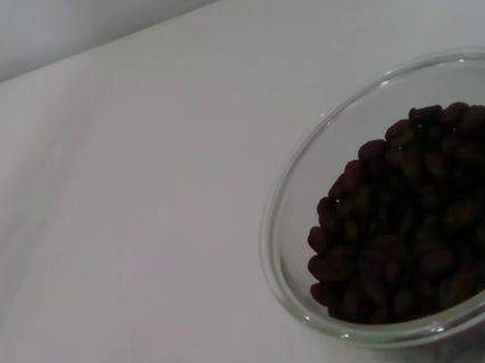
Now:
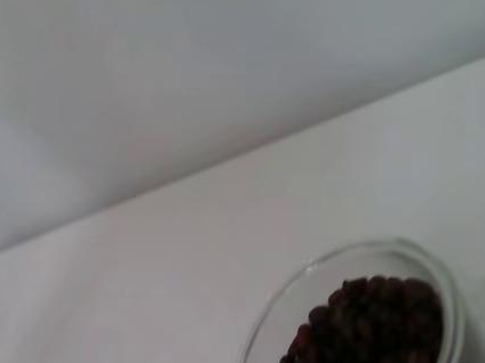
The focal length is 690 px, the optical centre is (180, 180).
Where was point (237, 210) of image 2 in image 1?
[253, 47]
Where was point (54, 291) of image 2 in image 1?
[41, 132]
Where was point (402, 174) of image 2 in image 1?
[462, 4]
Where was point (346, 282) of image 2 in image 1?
[413, 111]
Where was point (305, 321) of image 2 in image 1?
[355, 157]
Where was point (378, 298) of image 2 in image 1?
[457, 129]
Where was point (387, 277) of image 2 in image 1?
[470, 105]
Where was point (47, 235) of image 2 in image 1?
[34, 74]
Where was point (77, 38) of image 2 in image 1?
out of view
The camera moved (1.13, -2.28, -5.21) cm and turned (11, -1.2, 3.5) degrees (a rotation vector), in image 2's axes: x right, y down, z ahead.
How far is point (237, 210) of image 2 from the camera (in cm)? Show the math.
Match in image 1: (253, 47)
Lens distortion: small
With the camera's turn undone = (253, 47) rotated by (-11, 1.2, -3.5) degrees = (262, 176)
Disparity in y = 176 - 210 = -34 px
Pixels from centre = 176 - 180 = -4 px
Depth = (focal length · move down - pixels from centre · move ahead) / disparity = (690 · (-2.28) - (-4) · (-5.21)) / (-34) = (-1573.2 - 20.84) / (-34) = -1594.04 / (-34) = 46.9 cm
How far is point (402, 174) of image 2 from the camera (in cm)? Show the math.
Match in image 1: (462, 4)
Lens distortion: small
With the camera's turn undone = (462, 4) rotated by (-11, 1.2, -3.5) degrees = (463, 122)
Disparity in x = 463 - 402 = 61 px
Pixels from centre = 463 - 180 = 283 px
Depth = (focal length · move right - pixels from centre · move ahead) / disparity = (690 · 1.13 - 283 · (-5.21)) / 61 = (779.7 - (-1474.43)) / 61 = 2254.13 / 61 = 37.0 cm
